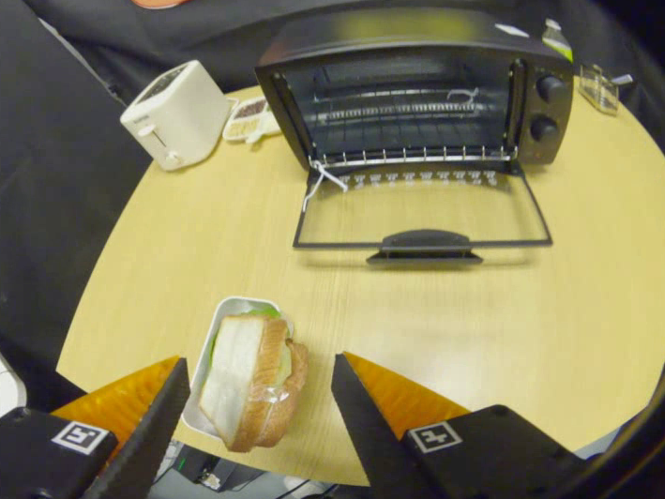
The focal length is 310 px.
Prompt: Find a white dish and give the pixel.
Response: x=233, y=306

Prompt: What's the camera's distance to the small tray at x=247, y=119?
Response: Looks like 52.0 cm.

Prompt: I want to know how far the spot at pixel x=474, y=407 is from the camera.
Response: Somewhere near 20.9 cm.

